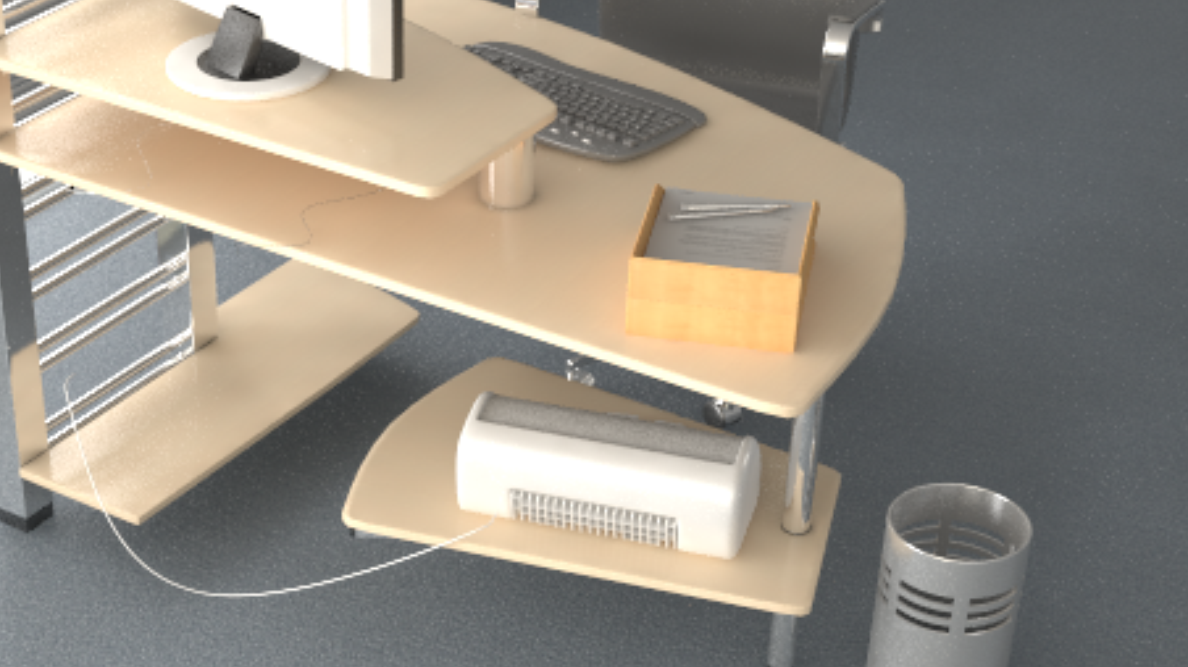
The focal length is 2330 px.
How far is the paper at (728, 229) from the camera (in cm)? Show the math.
Endpoints: (653, 222), (806, 239)
True span ≈ 21.1 cm
Span in pixels = sqrt((806 - 653)^2 + (239 - 222)^2) = 154 px
Distance from the camera = focal length * true span / span in pixels = 2330 * 21.1 / 154 = 319.2 cm
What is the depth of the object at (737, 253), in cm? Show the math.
Endpoints: (646, 221), (810, 261)
True span ≈ 23.1 cm
Span in pixels = sqrt((810 - 646)^2 + (261 - 221)^2) = 169 px
Distance from the camera = focal length * true span / span in pixels = 2330 * 23.1 / 169 = 318.5 cm
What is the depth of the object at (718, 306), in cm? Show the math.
Endpoints: (627, 280), (802, 299)
True span ≈ 24.3 cm
Span in pixels = sqrt((802 - 627)^2 + (299 - 280)^2) = 176 px
Distance from the camera = focal length * true span / span in pixels = 2330 * 24.3 / 176 = 321.7 cm
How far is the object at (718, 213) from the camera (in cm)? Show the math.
Endpoints: (664, 215), (788, 206)
True span ≈ 17.3 cm
Span in pixels = sqrt((788 - 664)^2 + (215 - 206)^2) = 124 px
Distance from the camera = focal length * true span / span in pixels = 2330 * 17.3 / 124 = 325.1 cm
